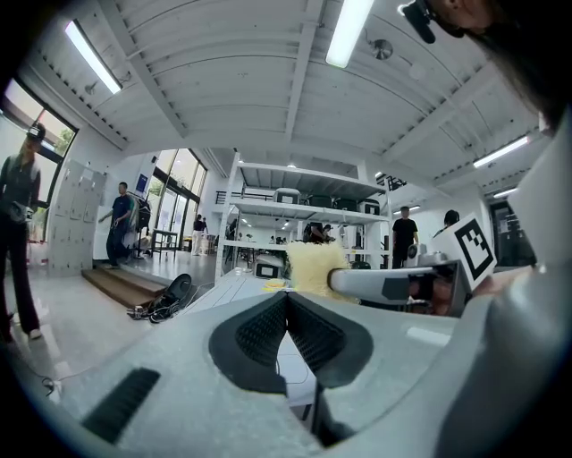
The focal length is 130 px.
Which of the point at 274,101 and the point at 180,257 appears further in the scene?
the point at 180,257

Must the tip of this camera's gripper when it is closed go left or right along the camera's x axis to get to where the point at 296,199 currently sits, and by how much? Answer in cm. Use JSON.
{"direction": "right", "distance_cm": 10.7}

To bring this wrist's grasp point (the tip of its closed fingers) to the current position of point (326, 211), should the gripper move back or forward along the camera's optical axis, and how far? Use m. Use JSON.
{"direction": "forward", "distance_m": 1.270}

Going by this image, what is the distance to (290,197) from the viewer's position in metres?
1.50

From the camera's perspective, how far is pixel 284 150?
87.17 inches

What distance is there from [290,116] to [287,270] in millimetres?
2032

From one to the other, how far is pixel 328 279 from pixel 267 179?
175.7 centimetres

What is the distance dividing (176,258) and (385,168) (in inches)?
236.73

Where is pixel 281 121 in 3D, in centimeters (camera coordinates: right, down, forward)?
(-8.0, -168.5, 184.2)

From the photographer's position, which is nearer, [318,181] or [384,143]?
[318,181]

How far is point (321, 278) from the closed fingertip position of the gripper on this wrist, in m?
0.04

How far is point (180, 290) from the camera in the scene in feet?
5.07

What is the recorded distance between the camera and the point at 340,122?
1756mm

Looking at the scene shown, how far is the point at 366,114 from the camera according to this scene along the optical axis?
4.878 ft

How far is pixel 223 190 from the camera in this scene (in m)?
7.59

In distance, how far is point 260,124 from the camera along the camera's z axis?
1.92 metres

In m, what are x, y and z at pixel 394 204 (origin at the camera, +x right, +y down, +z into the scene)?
(4.258, -0.860, 4.434)

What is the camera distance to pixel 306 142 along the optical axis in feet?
7.00

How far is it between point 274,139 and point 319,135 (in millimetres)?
800

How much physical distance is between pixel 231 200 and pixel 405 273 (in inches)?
54.72

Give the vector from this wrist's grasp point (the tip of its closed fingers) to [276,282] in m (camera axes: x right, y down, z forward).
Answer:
(-0.066, 0.290, 0.680)

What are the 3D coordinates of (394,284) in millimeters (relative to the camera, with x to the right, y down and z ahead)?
(92, 49, 91)

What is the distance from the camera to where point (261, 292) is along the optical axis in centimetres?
69.1

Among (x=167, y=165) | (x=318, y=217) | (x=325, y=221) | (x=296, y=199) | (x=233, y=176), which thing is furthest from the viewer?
(x=167, y=165)

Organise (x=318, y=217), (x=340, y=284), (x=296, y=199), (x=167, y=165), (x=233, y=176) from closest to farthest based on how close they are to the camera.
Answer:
(x=340, y=284), (x=233, y=176), (x=296, y=199), (x=318, y=217), (x=167, y=165)

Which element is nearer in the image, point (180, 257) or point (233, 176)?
point (233, 176)

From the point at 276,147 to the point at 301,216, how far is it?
132.5 cm
